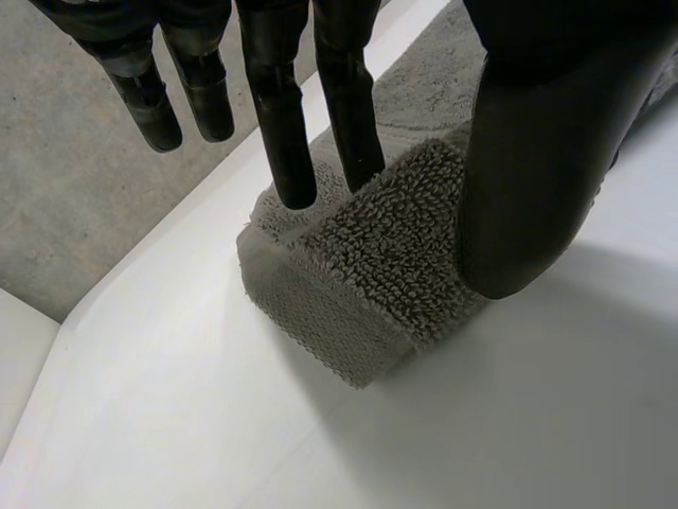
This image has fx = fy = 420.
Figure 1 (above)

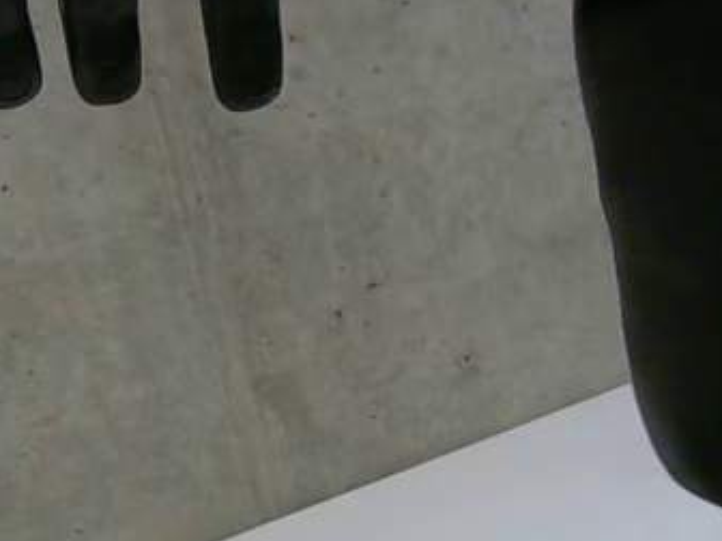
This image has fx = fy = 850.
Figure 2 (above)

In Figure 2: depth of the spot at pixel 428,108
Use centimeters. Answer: It's roughly 75.0 cm from the lens.
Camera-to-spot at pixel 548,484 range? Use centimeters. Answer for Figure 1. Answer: 8.3 cm or so.
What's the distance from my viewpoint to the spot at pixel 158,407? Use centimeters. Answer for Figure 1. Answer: Close to 21.1 cm.
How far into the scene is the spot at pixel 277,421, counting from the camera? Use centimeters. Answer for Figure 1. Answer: Approximately 14.6 cm.
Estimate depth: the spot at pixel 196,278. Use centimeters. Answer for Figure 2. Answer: It's 66.2 cm away.
